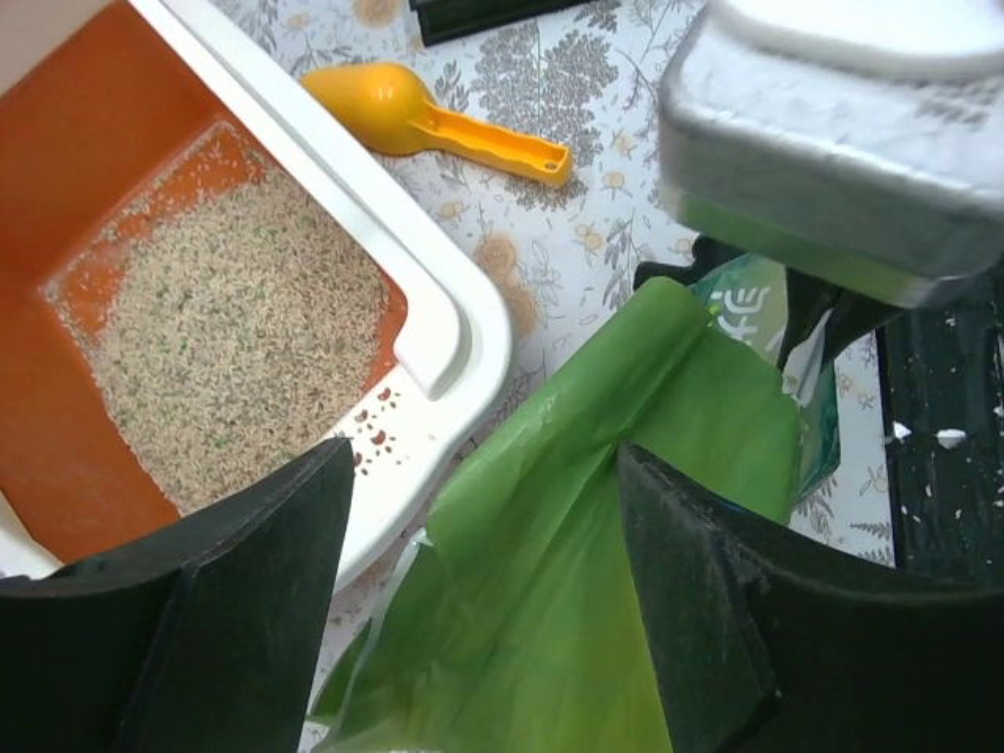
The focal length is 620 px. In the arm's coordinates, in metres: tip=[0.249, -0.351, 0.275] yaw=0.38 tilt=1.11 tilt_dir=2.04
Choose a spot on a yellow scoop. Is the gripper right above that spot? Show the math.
Yellow scoop: at (381, 102)
Spot straight below the gripper: (484, 456)
Offset right in the image ≈ -0.112 m
Offset up in the image ≈ 0.269 m
Image right, in the arm's axes = (cos(yaw), sin(yaw)) = (cos(0.38), sin(0.38)) = (0.929, 0.371)
Image up, in the arm's axes = (-sin(yaw), cos(yaw)) = (-0.371, 0.929)
Move = offset right · image right + offset up · image up = -0.112 · (0.929, 0.371) + 0.269 · (-0.371, 0.929) = (-0.204, 0.208) m
New position = tip + move = (0.249, -0.351) + (-0.204, 0.208) = (0.045, -0.143) m
Distance to move = √((-0.204)² + 0.208²) = 0.291 m
Lined up (within 0.02 m)? 0.291 ≥ 0.02, so no
